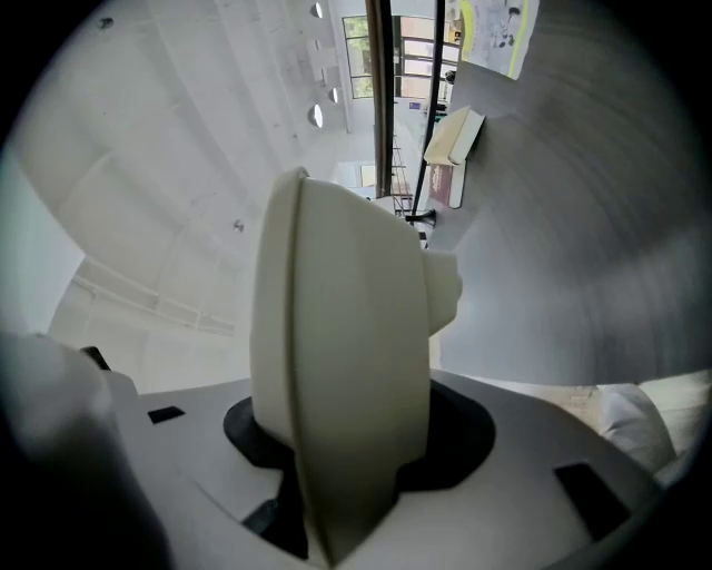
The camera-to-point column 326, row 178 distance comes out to 12.9 ft.
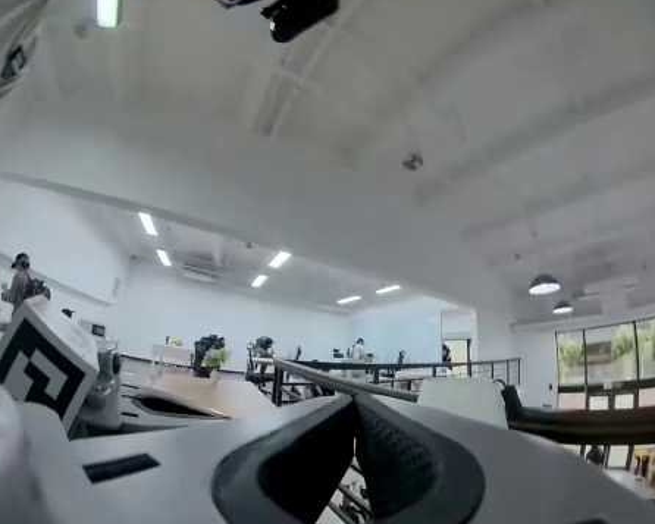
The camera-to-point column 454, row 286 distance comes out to 12.3 ft.
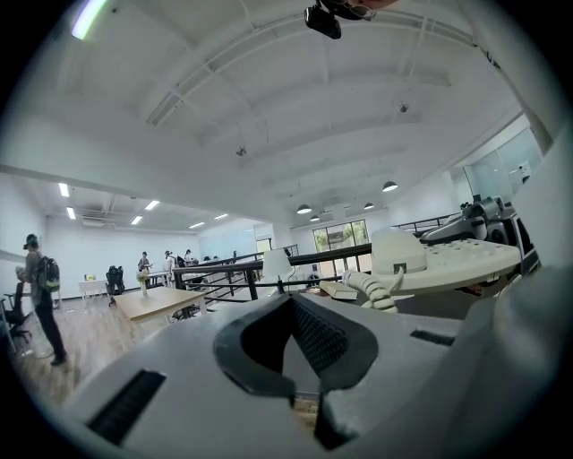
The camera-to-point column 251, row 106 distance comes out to 6.3 ft.
